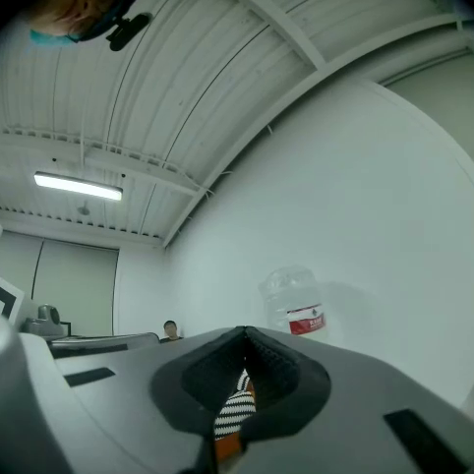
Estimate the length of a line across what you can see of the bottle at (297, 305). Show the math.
True span ≈ 24.7 cm
Endpoints: (265, 312), (321, 300)
Span in the image = sqrt((321 - 265)^2 + (312 - 300)^2) = 57 px
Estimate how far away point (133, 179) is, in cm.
151.7
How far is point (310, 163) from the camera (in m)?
0.878
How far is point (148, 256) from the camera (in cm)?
270.4
